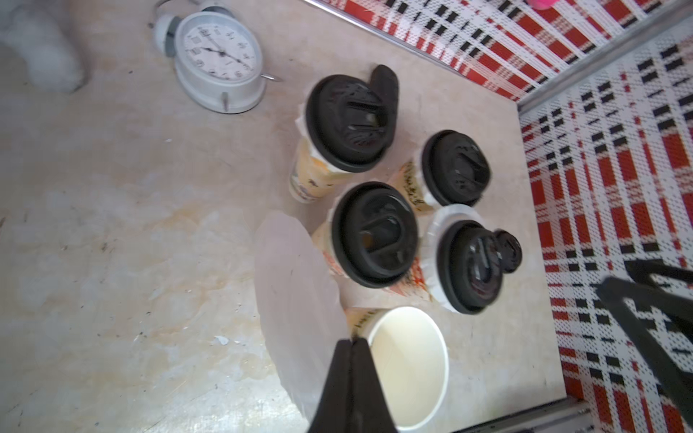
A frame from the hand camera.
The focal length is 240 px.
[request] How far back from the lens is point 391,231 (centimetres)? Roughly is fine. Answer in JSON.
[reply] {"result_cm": 21}
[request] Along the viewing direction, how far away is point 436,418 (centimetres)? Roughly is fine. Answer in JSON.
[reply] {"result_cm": 39}
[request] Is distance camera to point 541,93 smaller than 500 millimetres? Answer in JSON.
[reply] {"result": false}
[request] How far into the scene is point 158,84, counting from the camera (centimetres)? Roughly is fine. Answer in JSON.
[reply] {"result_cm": 33}
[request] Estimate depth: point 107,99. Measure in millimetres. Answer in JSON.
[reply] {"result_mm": 300}
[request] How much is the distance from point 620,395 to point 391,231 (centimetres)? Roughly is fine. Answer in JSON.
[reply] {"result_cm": 70}
